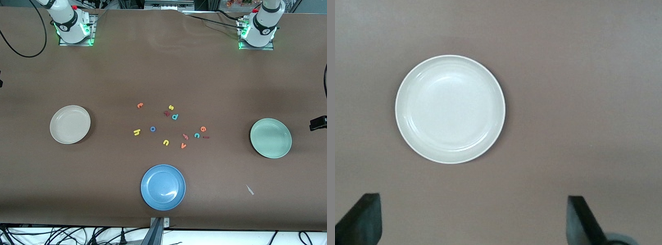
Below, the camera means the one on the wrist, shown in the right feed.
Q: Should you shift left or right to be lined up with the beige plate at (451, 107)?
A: Left.
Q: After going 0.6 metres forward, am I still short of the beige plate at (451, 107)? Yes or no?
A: No.
